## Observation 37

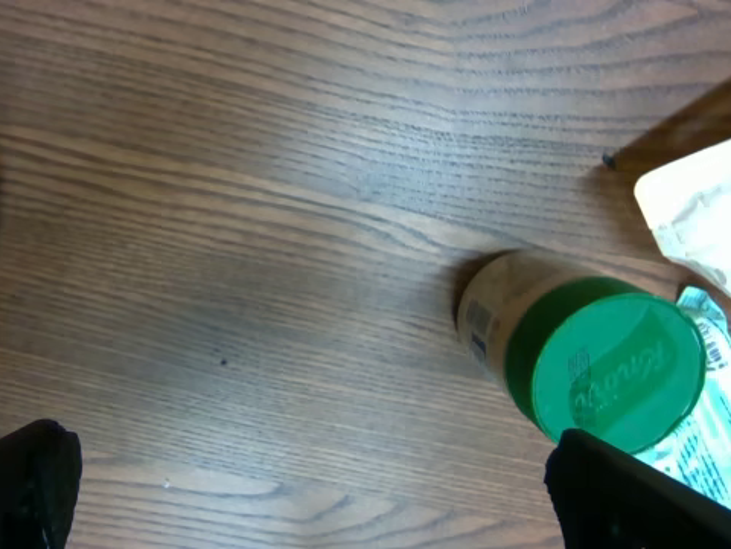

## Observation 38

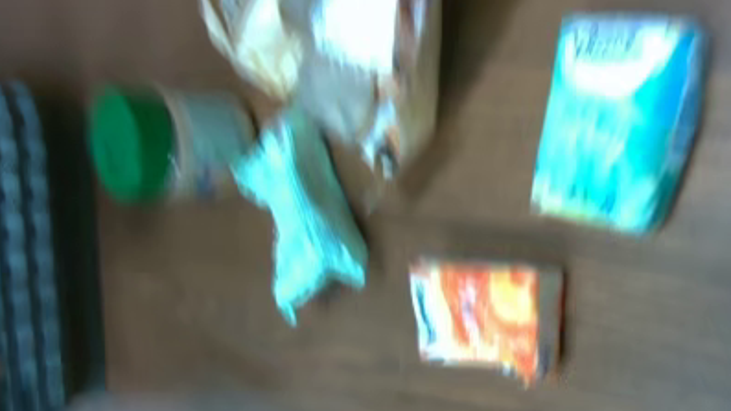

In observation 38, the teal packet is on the right.
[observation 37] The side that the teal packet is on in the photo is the right.
